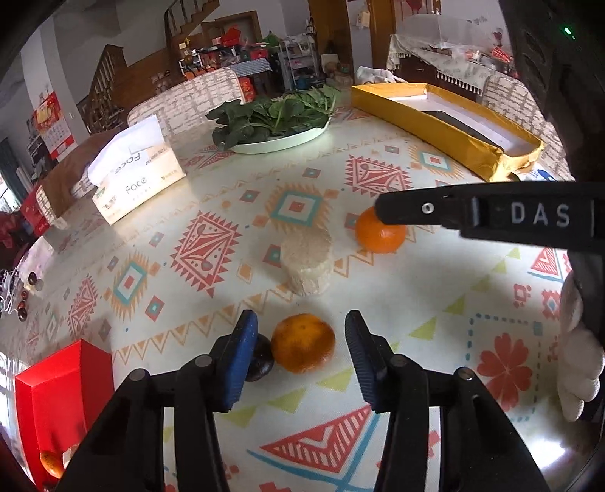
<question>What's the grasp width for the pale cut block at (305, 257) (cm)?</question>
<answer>3.0</answer>
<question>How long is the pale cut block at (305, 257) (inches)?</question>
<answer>1.7</answer>
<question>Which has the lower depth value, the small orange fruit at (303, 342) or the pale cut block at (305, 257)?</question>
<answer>small orange fruit</answer>
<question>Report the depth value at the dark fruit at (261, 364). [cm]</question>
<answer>11.6</answer>
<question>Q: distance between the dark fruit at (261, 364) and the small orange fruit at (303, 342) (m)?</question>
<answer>0.031</answer>
